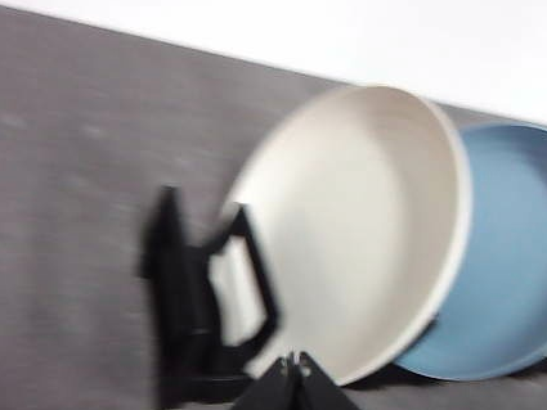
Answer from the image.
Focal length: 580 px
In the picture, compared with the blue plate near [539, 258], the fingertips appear lower.
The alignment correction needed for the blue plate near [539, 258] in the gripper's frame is 6.8 inches right and 3.0 inches down.
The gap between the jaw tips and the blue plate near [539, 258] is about 13.1 inches.
